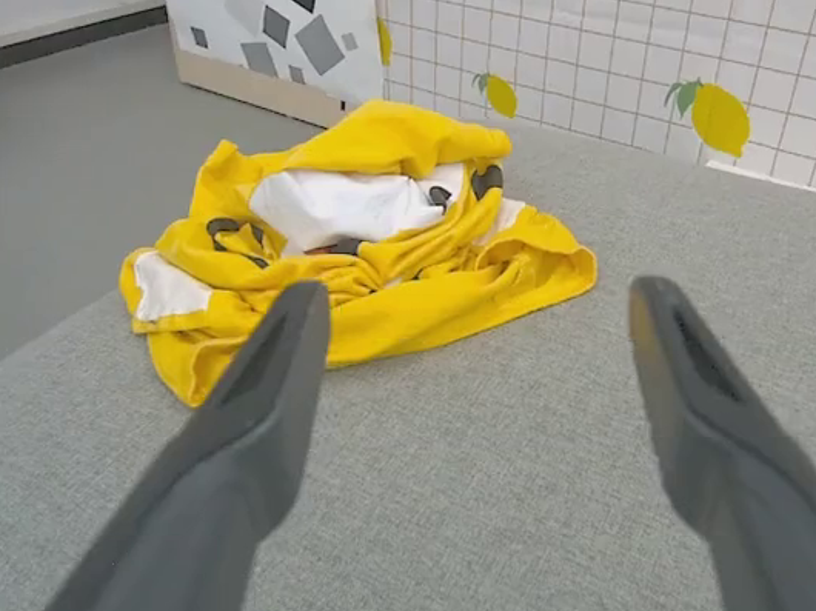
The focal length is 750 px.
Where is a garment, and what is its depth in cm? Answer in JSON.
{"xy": [474, 263], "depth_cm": 35.2}
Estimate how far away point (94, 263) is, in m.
1.05
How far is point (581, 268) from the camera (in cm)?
37.1
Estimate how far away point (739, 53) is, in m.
0.93
